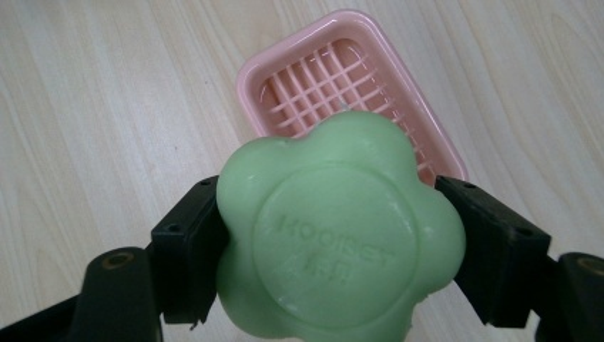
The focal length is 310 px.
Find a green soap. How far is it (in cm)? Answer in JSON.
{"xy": [346, 245], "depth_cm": 6.8}
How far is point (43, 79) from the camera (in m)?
0.201
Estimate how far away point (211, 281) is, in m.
0.077
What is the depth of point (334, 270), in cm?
6.8
